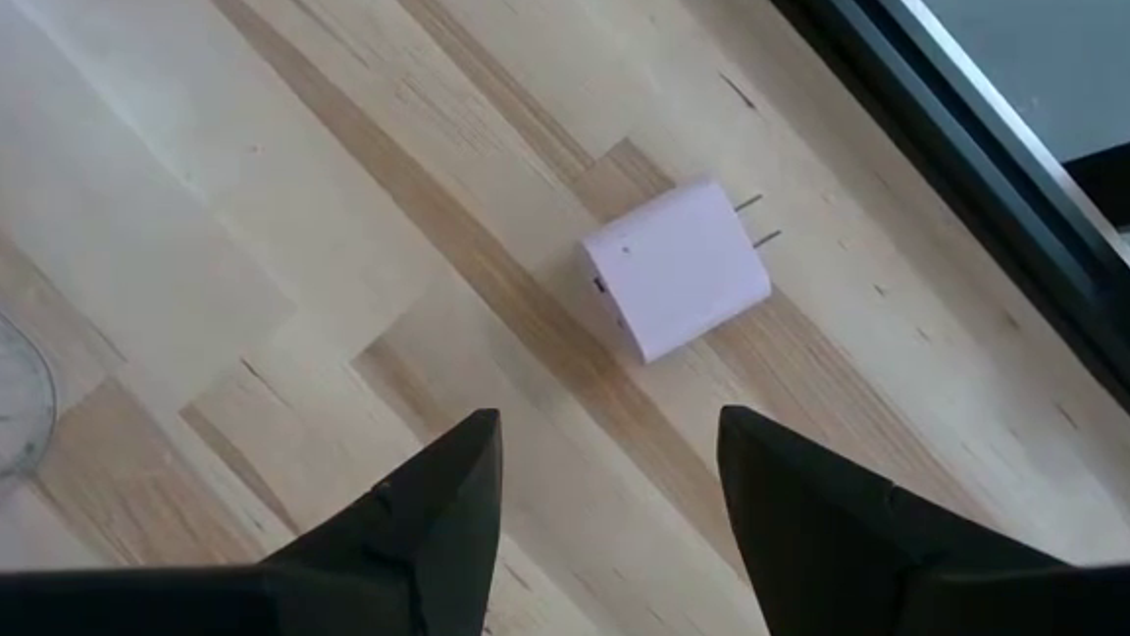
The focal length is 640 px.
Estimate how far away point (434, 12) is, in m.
0.203
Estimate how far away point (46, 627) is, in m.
0.036
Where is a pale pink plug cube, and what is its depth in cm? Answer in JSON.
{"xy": [681, 279], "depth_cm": 18.3}
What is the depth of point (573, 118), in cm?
20.9
